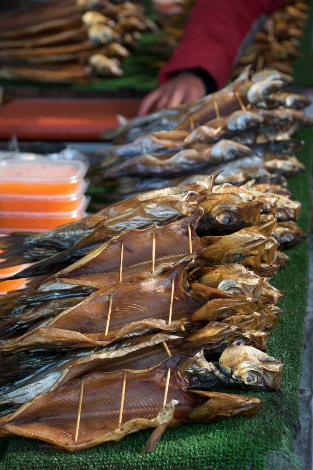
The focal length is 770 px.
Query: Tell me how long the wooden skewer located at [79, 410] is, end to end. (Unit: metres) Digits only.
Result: 0.090
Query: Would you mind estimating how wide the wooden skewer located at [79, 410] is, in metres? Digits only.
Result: 0.003
